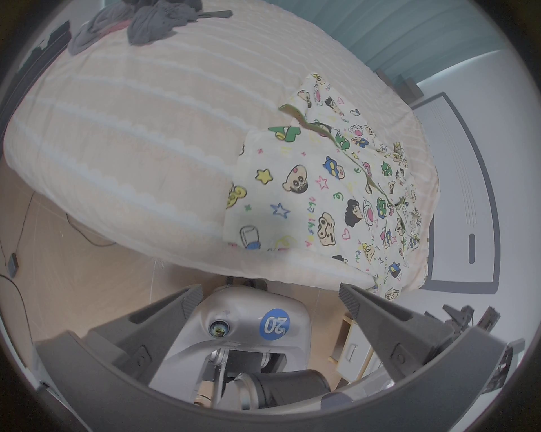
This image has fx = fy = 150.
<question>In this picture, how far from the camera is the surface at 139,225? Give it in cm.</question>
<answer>about 13.8 cm</answer>
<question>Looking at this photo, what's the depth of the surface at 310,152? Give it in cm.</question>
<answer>about 22.1 cm</answer>
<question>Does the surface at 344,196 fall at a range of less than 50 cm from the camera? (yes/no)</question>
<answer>yes</answer>
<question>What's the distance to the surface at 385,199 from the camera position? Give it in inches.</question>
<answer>about 12.4 in</answer>
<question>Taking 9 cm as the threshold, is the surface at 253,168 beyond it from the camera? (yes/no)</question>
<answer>yes</answer>
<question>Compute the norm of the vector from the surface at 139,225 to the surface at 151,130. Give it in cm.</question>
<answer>about 12.2 cm</answer>
